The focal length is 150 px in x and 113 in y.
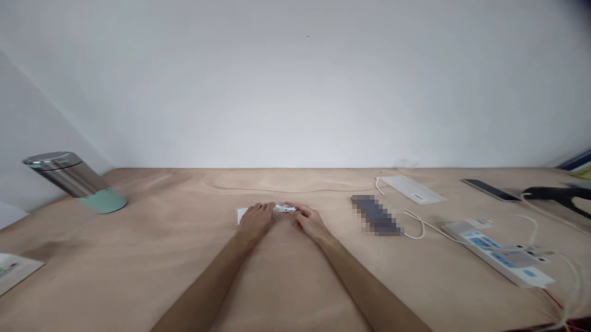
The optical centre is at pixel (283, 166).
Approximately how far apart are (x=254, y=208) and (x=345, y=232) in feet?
0.852

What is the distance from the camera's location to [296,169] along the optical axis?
0.702 m

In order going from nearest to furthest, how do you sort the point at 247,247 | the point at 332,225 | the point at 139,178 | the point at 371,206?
the point at 247,247, the point at 332,225, the point at 371,206, the point at 139,178

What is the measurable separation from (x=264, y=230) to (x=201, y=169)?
489mm

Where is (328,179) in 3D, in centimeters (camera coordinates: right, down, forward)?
(19.6, 7.8, 63.6)

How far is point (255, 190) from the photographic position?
54.1 cm

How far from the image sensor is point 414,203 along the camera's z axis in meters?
0.521

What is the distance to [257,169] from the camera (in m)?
0.689

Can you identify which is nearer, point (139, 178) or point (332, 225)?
point (332, 225)

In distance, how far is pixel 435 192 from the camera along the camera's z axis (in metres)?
0.602

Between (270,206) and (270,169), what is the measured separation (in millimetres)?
328

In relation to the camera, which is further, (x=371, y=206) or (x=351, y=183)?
(x=351, y=183)

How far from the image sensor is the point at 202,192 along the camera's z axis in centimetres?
52.0

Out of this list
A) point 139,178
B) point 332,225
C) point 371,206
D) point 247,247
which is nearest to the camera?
point 247,247

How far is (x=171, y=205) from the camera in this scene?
448 millimetres

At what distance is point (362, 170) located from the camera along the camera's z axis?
0.751 metres

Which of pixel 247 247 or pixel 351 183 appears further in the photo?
pixel 351 183

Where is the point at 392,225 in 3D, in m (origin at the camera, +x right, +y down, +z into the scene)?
(0.309, 0.224, 0.414)

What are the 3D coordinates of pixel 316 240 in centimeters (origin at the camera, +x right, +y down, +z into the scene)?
(7.5, 22.7, 33.5)

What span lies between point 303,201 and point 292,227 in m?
0.126

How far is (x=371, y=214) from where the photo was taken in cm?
43.5

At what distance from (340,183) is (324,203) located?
17.2 centimetres

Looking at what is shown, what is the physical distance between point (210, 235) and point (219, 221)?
0.161ft
